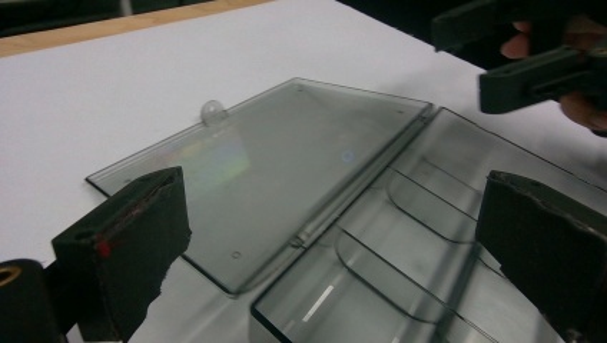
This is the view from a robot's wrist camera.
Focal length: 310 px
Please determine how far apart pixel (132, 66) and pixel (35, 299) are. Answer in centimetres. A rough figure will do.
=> 26 centimetres
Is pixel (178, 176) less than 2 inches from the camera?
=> no
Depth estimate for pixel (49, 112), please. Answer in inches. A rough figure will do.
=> 8 inches
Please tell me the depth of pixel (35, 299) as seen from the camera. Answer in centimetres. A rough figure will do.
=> 5 centimetres
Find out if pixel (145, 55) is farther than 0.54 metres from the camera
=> no
